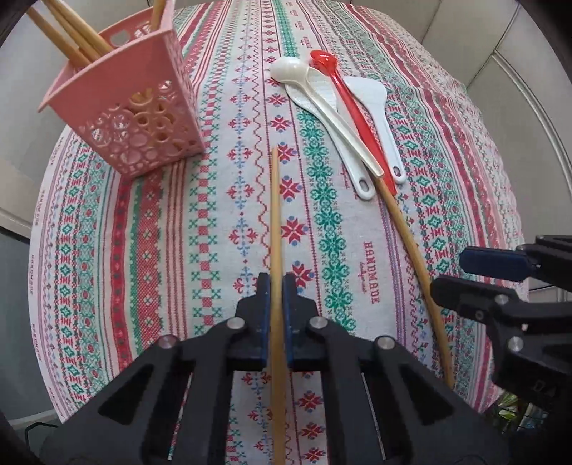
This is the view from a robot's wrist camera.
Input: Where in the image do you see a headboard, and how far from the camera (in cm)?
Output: I don't see a headboard.
Input: At what distance from the camera does the patterned tablecloth at <161, 232> appear? Tell me briefly.
Output: Around 13.0 centimeters.
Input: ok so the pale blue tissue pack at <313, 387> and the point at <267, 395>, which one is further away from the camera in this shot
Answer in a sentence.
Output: No pale blue tissue pack in view, so I can't say.
